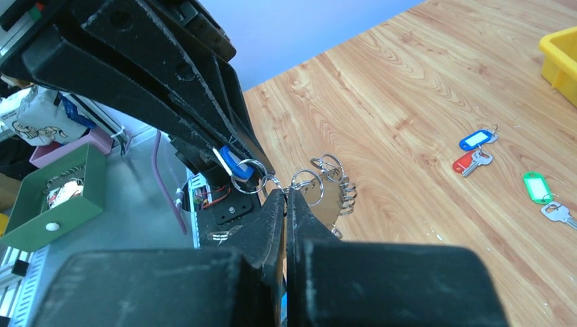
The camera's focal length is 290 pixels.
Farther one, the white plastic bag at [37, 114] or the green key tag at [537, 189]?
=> the white plastic bag
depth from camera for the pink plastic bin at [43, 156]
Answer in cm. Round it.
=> 72 cm
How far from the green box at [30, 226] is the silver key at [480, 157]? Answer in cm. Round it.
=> 82 cm
